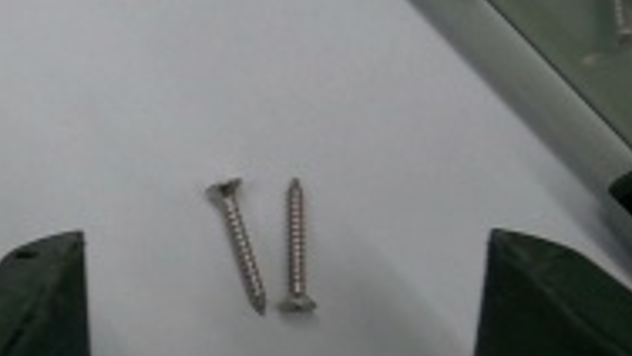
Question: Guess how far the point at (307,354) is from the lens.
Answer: The camera is 12.8 centimetres from the point at (307,354).

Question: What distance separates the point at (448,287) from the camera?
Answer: Around 13.4 centimetres.

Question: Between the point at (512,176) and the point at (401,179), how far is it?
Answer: Around 2.1 centimetres, point to point.

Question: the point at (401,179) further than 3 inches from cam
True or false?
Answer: True.

